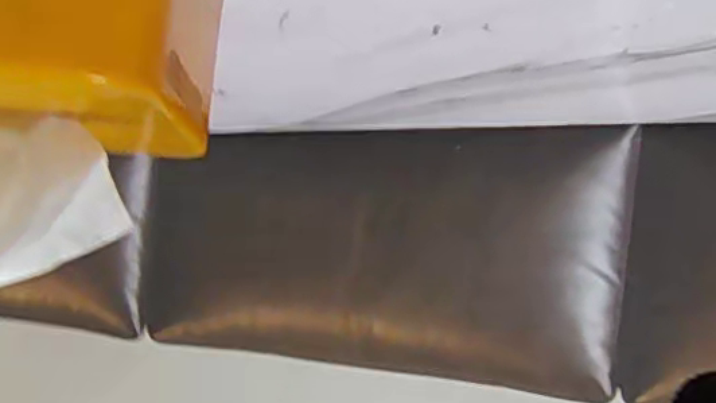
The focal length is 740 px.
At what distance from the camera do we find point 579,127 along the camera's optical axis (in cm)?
53.2

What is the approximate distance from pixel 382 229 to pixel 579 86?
18.7 cm

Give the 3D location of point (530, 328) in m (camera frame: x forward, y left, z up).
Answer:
(0.523, -0.123, -0.091)

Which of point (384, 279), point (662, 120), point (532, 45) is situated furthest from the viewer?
point (384, 279)

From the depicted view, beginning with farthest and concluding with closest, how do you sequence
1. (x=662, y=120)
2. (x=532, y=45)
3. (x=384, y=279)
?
(x=384, y=279)
(x=662, y=120)
(x=532, y=45)

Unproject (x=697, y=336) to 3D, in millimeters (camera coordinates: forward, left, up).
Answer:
(492, -225, -91)

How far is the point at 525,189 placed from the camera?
0.537 m

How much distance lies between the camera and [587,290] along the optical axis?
516 millimetres

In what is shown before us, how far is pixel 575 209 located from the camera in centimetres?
52.5

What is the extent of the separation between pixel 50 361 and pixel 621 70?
0.526 meters

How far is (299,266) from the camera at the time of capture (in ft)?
1.901

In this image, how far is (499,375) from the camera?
52.5 centimetres

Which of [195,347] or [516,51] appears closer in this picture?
[516,51]

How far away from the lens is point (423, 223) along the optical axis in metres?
0.555

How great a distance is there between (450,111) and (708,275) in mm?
203

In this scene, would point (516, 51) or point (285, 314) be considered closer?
point (516, 51)

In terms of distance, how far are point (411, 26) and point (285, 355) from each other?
1.013 ft

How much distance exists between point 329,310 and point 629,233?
223mm

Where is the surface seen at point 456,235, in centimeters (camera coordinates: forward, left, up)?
(54.7, -7.2, -2.6)

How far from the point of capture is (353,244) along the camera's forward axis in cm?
56.9

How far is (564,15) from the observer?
33.1 cm

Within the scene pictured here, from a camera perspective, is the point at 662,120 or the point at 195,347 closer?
the point at 662,120

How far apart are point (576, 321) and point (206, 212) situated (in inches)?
12.10
